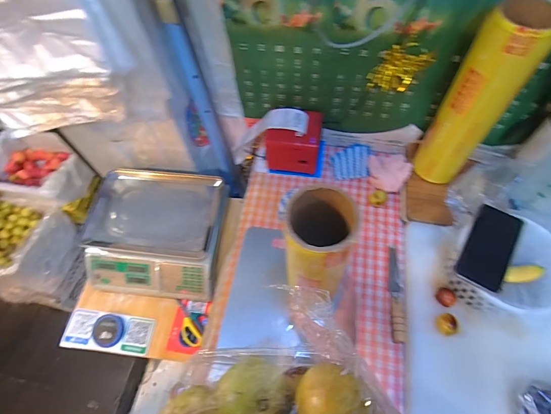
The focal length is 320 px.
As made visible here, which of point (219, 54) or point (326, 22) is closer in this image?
point (326, 22)

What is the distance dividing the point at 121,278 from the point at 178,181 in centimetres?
29.7

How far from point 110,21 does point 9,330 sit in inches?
67.39

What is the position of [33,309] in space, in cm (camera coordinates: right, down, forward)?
(-118.5, 50.2, 157.6)

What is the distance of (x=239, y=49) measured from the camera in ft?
2.244

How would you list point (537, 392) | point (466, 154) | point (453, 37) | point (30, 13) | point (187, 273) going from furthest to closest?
point (187, 273), point (466, 154), point (453, 37), point (537, 392), point (30, 13)

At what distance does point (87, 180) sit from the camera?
1245mm

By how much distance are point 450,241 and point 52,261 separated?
1.308 m

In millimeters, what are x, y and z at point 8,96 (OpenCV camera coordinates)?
(-470, -195, 567)

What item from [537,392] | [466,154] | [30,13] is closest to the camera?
[30,13]

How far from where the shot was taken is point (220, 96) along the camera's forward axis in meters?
0.812

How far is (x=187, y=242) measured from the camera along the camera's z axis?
83.8 centimetres

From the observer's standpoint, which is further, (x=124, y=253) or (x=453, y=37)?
(x=124, y=253)

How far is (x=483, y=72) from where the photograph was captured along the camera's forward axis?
0.526m

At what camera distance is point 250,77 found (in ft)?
2.411

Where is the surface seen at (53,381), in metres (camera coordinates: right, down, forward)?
(-1.005, 0.790, 1.456)

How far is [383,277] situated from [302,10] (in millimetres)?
555

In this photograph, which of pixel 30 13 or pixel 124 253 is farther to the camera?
pixel 124 253

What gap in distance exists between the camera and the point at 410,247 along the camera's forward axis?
0.709 meters

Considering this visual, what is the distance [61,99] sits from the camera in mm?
607

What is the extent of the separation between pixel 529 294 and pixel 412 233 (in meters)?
0.231

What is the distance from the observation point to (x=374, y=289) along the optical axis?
2.221 ft

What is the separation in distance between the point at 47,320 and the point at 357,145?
166.3 centimetres
